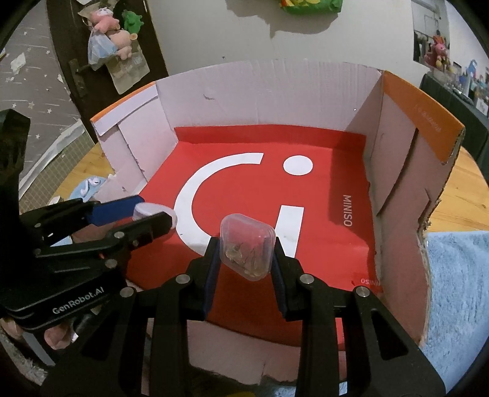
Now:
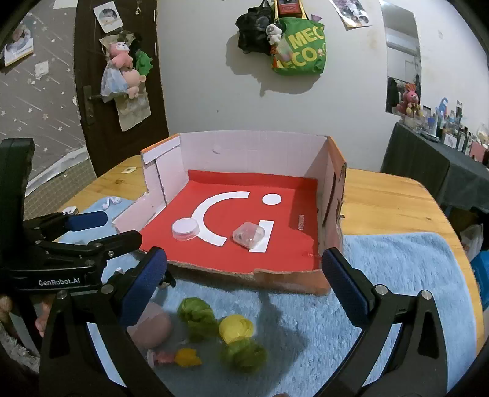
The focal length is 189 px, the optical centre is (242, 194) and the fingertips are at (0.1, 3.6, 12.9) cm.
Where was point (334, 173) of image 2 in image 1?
[414, 134]
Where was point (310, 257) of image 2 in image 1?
[366, 288]
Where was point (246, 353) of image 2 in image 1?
out of view
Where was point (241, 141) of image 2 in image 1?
[245, 78]
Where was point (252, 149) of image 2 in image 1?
[264, 88]
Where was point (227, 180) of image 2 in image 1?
[231, 136]
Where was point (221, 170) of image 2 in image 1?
[220, 123]
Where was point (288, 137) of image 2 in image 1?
[320, 67]
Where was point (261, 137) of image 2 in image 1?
[276, 70]
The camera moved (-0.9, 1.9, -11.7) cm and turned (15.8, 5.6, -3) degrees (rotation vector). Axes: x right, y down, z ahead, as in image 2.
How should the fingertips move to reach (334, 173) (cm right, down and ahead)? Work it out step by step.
Same point in image 1: (414, 134)
Lens distortion: too large to triangulate
Depth ≈ 21.9 cm
Right of the camera ≈ 11.7 cm
Down from the camera ≈ -2.7 cm
From the fingertips = (right, down, depth) - fingertips = (11.7, -2.7, 21.9) - (0.1, 3.6, 12.9) = (11.6, -6.3, 9.0) cm
Between the fingers? no
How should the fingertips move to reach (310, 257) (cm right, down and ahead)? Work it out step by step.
Same point in image 1: (366, 288)
Lens distortion: too large to triangulate
Depth ≈ 20.1 cm
Right of the camera ≈ 7.9 cm
Down from the camera ≈ 7.3 cm
From the fingertips = (right, down, depth) - fingertips = (7.9, 7.3, 20.1) - (0.1, 3.6, 12.9) = (7.8, 3.7, 7.2) cm
Between the fingers? no
